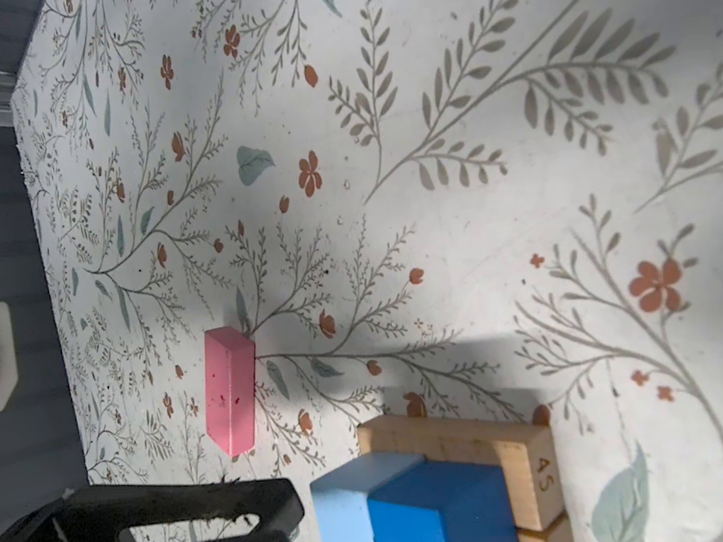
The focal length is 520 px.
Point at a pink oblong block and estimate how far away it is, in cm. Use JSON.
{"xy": [226, 347], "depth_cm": 27.2}
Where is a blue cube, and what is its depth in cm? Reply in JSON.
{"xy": [439, 515], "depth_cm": 13.5}
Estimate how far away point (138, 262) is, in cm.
38.1
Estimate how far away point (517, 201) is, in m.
0.154
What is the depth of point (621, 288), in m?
0.136
